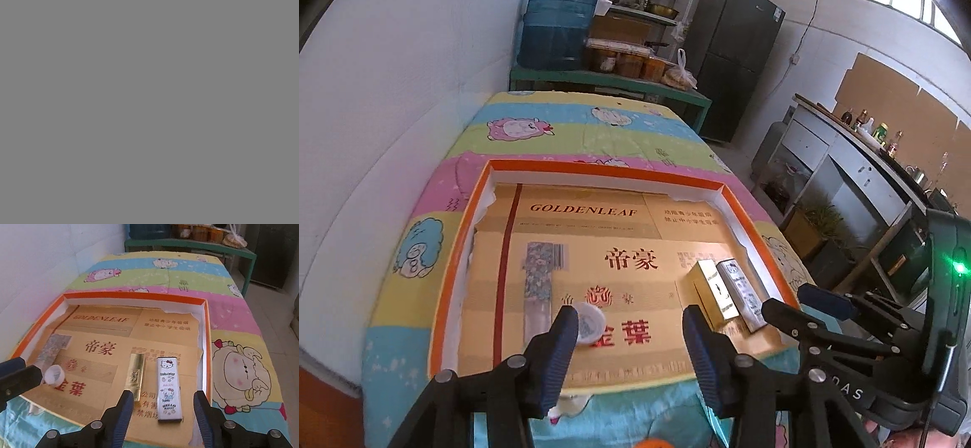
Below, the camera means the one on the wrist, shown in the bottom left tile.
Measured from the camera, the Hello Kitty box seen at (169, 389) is seventeen centimetres away.
